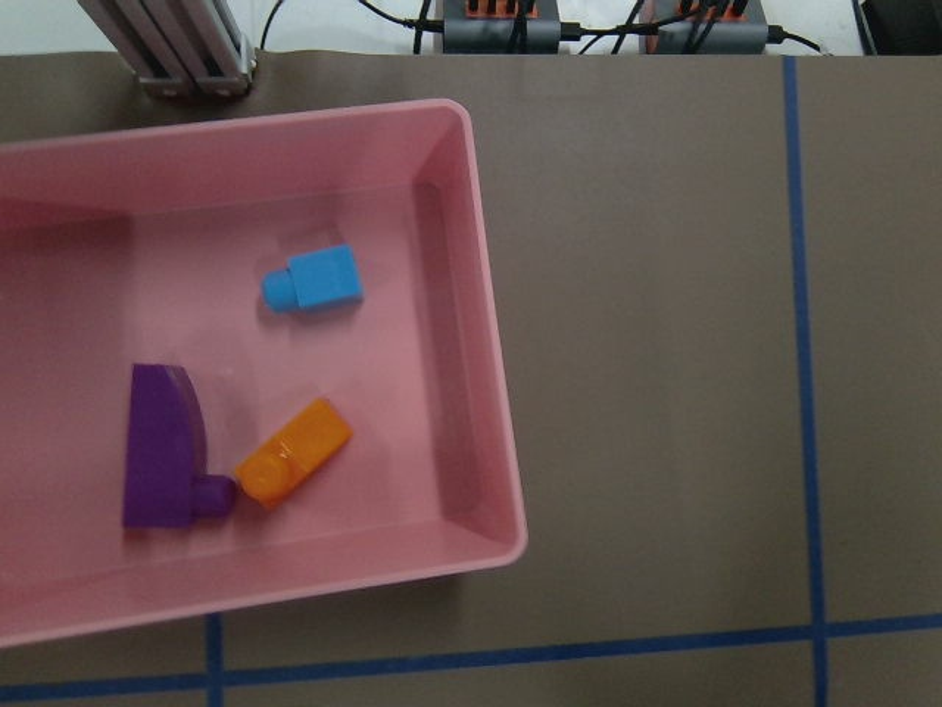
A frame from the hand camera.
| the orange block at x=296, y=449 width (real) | 0.032 metres |
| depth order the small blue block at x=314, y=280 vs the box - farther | the small blue block |
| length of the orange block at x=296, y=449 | 0.071 metres |
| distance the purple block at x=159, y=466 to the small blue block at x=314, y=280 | 0.140 metres |
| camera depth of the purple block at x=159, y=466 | 0.395 metres |
